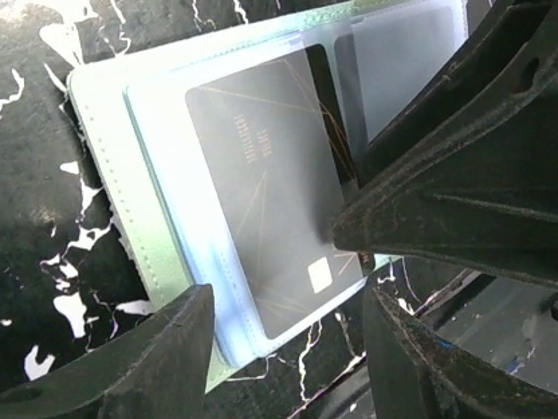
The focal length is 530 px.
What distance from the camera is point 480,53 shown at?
6.20 inches

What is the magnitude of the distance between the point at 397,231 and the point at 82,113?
98mm

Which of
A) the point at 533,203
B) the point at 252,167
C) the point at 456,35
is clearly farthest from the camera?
the point at 456,35

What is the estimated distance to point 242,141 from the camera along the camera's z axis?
166mm

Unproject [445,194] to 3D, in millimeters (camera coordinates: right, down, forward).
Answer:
(49, -4, 152)

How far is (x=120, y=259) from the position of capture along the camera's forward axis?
15.9 centimetres

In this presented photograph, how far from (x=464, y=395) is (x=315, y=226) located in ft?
0.384

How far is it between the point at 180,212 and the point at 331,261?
0.062 meters

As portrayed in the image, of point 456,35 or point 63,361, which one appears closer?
point 63,361

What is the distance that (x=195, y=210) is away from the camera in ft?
0.527

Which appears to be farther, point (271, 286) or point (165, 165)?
point (271, 286)

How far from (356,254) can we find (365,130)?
0.153 feet

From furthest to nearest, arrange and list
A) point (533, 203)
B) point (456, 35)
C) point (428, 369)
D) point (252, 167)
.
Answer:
1. point (456, 35)
2. point (252, 167)
3. point (533, 203)
4. point (428, 369)

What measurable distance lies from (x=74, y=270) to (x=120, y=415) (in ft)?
0.303

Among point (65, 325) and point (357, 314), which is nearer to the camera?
point (65, 325)

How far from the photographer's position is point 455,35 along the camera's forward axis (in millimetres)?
218

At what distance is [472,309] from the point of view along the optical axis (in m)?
0.271

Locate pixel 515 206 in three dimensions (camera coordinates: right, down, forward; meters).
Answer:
(0.065, -0.001, 0.142)

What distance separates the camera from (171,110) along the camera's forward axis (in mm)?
153

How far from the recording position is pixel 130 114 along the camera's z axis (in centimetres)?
14.9

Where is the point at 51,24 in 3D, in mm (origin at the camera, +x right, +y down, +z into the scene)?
(-59, -48, 140)

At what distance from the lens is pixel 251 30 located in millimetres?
167

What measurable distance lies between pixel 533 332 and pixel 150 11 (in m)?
0.275
